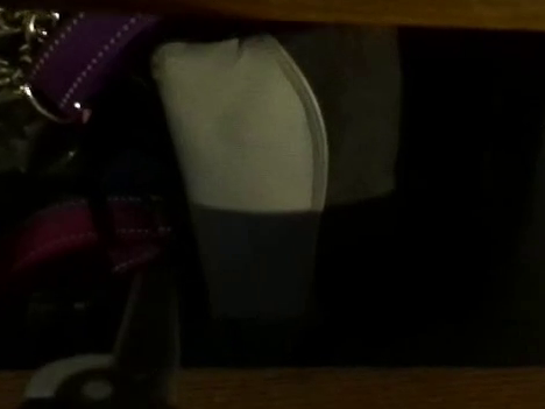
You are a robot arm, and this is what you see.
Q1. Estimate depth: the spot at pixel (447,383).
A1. I'd estimate 268 millimetres.

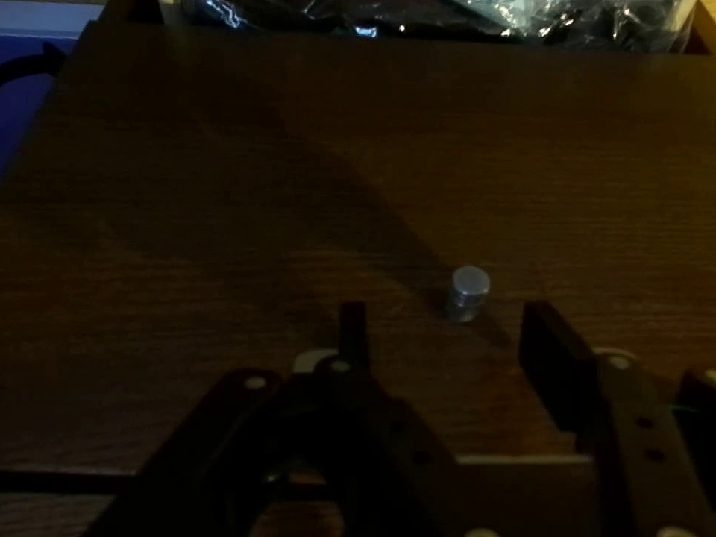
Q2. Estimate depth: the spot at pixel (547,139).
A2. I'd estimate 243 millimetres.

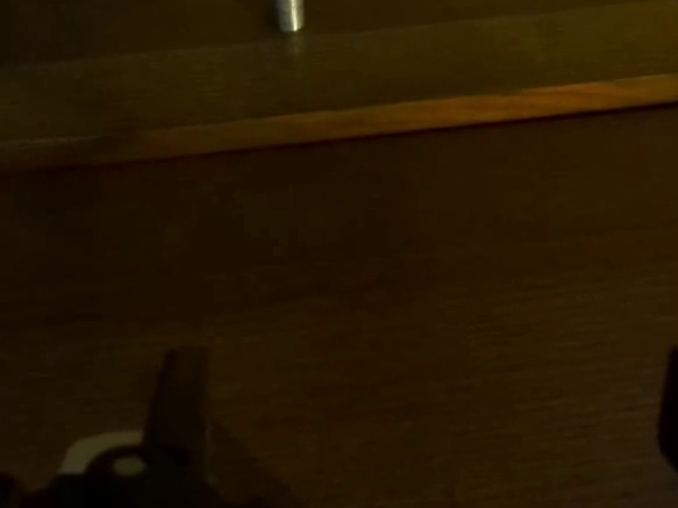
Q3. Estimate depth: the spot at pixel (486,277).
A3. I'd estimate 269 millimetres.

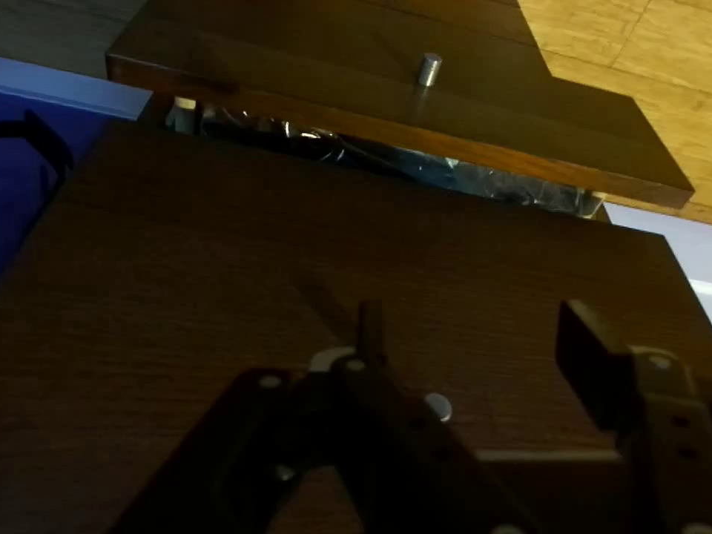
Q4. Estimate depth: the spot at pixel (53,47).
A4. I'd estimate 1039 millimetres.

